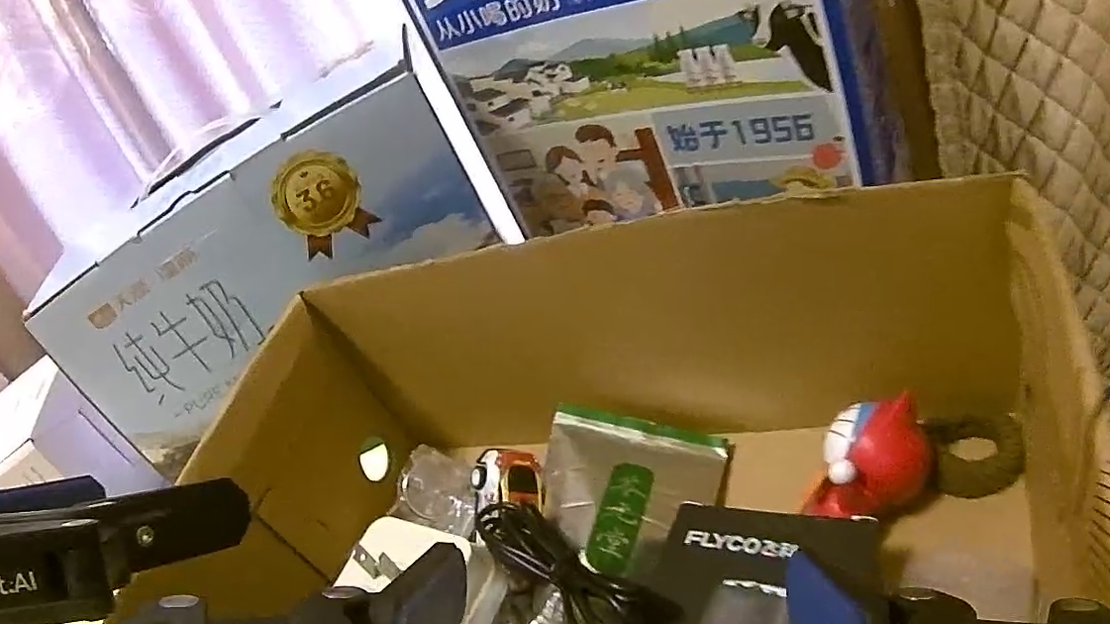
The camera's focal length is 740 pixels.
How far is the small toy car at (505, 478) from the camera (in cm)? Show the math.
Physical size ≈ 3.0 cm
Edges: (470, 481), (540, 477)
Size in pixels = sqrt((540 - 470)^2 + (481 - 477)^2) = 70 px
Depth = focal length * physical size / size in pixels = 740 * 3.0 / 70 = 31.7 cm
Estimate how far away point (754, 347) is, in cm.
30.9
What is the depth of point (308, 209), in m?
0.341
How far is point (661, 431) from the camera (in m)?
0.347
